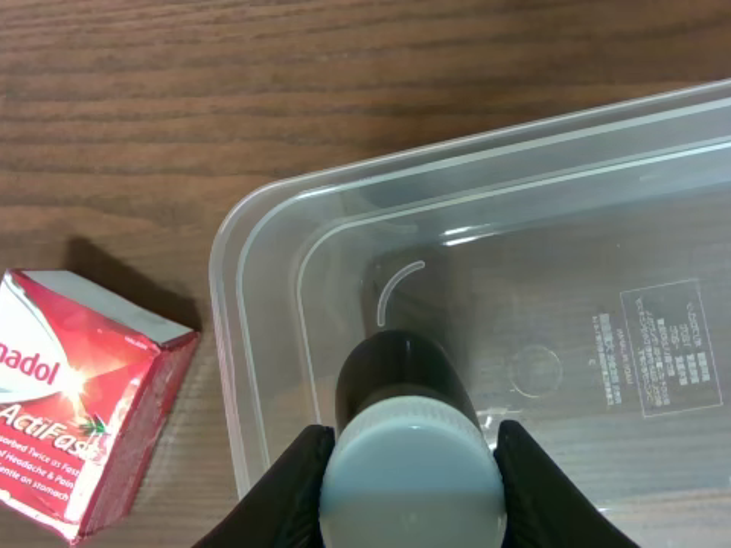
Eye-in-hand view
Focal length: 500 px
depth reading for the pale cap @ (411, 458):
77 mm
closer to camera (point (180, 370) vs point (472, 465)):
point (472, 465)
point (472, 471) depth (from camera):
76 mm
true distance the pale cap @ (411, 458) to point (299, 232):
131 mm
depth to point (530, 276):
191 mm
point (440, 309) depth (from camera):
197 mm
